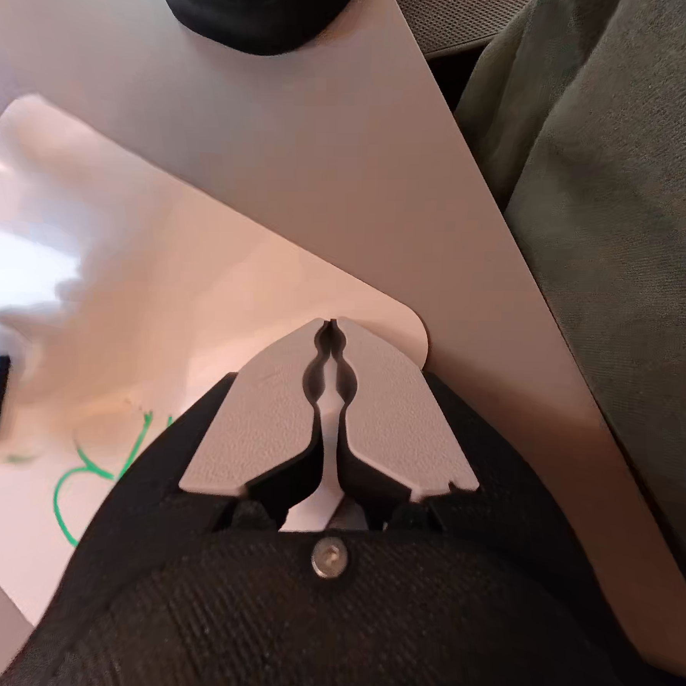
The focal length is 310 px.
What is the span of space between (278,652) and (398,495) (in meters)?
0.03

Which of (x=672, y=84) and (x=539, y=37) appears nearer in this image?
(x=672, y=84)

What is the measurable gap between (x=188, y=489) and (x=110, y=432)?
134 mm

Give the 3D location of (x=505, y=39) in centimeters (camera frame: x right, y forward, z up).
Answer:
(8.8, 17.3, 16.5)

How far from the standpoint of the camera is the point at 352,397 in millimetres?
95

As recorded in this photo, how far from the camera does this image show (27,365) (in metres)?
0.17

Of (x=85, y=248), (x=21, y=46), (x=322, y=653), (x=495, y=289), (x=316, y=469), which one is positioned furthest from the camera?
(x=21, y=46)

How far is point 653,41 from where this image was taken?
0.09m

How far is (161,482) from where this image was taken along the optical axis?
0.06 m

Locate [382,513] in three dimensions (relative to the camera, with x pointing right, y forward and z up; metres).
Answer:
(0.009, 0.073, -0.040)

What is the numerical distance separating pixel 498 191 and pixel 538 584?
6.41 inches

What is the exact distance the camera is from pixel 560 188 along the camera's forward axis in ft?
0.43

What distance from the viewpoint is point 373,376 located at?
95 millimetres

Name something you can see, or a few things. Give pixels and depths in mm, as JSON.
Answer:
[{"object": "grey table", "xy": [282, 134], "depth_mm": 169}]

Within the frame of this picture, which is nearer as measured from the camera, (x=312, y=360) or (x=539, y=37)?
(x=312, y=360)

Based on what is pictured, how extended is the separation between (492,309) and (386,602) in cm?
12.4

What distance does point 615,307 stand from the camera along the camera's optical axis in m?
0.12

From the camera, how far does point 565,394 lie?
0.430 feet
